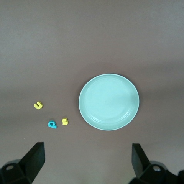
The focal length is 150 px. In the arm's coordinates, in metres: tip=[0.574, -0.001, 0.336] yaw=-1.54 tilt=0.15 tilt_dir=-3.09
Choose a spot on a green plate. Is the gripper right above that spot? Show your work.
Green plate: pixel (109, 101)
Spot straight below the gripper: (94, 84)
Gap right in the picture ≈ 0.047 m
Gap up in the picture ≈ -0.062 m
Picture right, in the arm's axes = (cos(yaw), sin(yaw)) = (cos(-1.54), sin(-1.54)) = (0.031, -1.000)
Picture up, in the arm's axes = (-sin(yaw), cos(yaw)) = (1.000, 0.031)
Move = gap right × picture right + gap up × picture up = 0.047 × (0.031, -1.000) + (-0.062) × (1.000, 0.031) = (-0.061, -0.049) m
Goal = tip + move = (0.574, -0.001) + (-0.061, -0.049) = (0.513, -0.050) m
Distance to move = √((-0.061)² + (-0.049)²) = 0.078 m
Lined up (within 0.02 m)? 0.078 ≥ 0.02, so no
